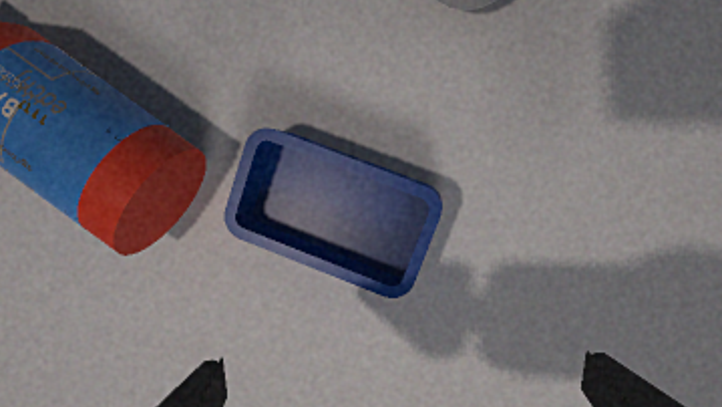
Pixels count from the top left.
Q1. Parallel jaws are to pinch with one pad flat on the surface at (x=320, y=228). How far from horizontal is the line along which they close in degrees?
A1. 90

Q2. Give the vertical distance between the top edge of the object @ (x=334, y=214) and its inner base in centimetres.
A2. 1.8

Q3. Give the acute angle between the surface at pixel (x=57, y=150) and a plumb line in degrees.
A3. 84

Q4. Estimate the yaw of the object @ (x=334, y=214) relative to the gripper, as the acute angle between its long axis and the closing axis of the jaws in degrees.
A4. 21

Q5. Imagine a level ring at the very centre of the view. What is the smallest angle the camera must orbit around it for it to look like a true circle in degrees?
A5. 10

